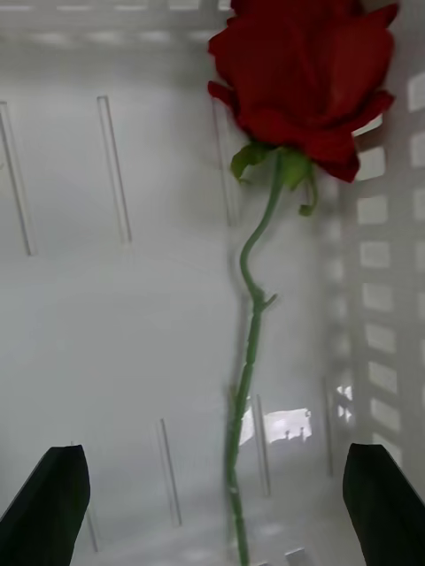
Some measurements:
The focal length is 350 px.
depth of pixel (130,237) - 185 millimetres.
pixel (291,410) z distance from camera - 224 millimetres.
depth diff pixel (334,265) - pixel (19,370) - 38 millimetres.
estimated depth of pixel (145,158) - 182 millimetres.
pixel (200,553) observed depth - 217 millimetres.
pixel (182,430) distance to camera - 206 millimetres.
